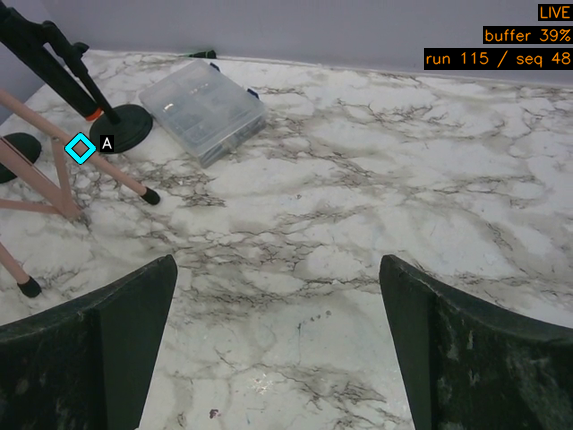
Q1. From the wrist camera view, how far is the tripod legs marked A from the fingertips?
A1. about 373 millimetres

